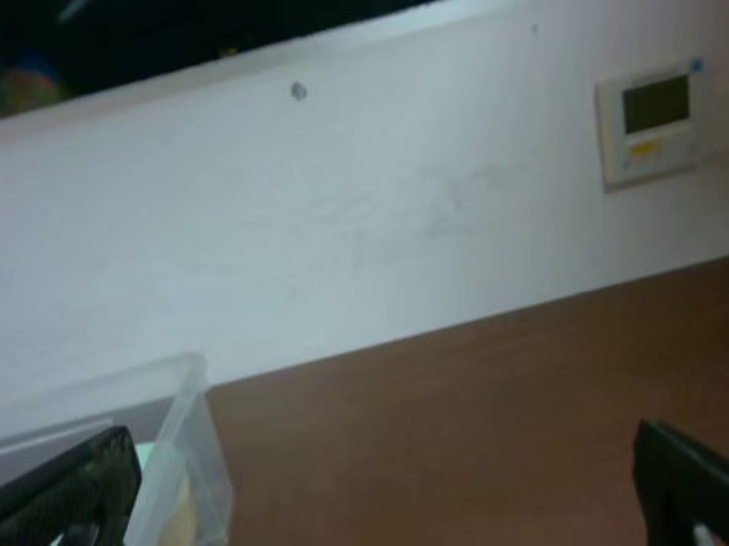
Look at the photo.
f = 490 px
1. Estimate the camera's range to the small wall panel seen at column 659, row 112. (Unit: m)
0.576 meters or so.
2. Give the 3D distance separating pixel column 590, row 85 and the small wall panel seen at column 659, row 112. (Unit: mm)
It's about 91 millimeters.
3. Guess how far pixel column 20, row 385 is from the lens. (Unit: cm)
Around 65.7 centimeters.
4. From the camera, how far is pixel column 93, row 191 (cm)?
Depth: 59.1 centimeters.
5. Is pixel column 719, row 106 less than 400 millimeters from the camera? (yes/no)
No.
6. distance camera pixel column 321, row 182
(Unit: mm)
598 millimeters, roughly.
